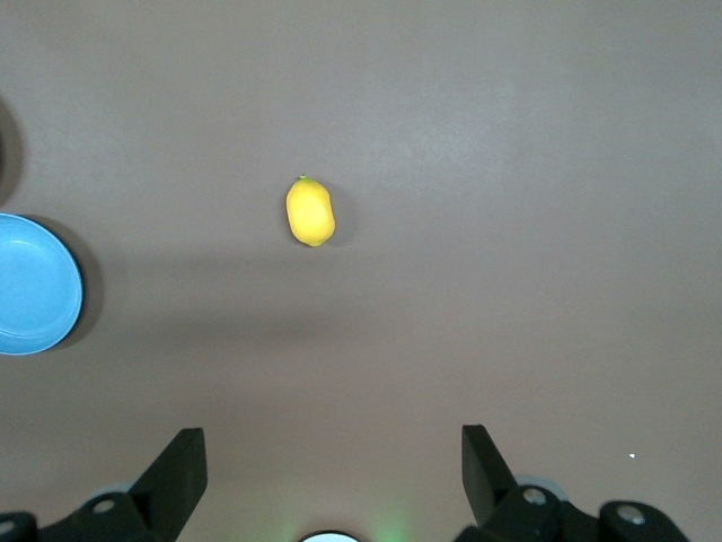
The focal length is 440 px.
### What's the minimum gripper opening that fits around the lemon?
It measures about 55 mm.

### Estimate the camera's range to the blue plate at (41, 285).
Its depth is about 606 mm.

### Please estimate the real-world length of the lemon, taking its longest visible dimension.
90 mm.

